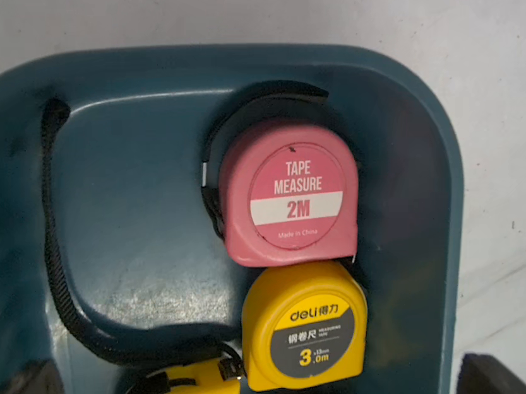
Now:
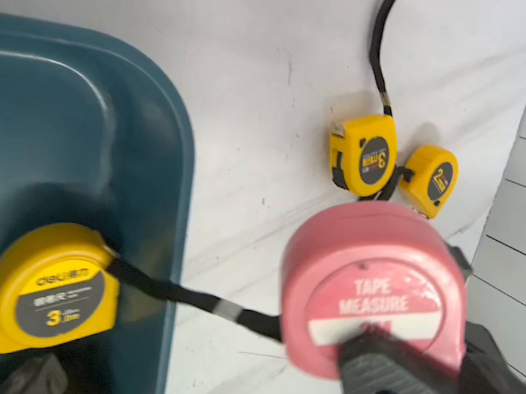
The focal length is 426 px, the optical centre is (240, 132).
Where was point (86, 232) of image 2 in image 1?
[332, 266]
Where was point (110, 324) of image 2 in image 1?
[358, 368]
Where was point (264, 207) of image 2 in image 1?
[517, 232]
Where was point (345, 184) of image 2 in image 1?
out of view
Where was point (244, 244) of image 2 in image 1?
[495, 279]
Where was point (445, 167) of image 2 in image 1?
out of view
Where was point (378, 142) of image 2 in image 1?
out of view
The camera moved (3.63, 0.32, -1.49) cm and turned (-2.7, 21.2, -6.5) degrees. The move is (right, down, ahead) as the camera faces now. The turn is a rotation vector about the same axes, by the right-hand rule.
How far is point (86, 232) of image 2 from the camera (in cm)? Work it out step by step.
Match in image 1: (332, 266)
Lens distortion: small, but non-square pixels can throw off triangulation
Depth ~ 20.4 cm
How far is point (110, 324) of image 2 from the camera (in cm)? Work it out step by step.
Match in image 1: (358, 368)
Lens distortion: small, but non-square pixels can throw off triangulation
Depth ~ 21.8 cm
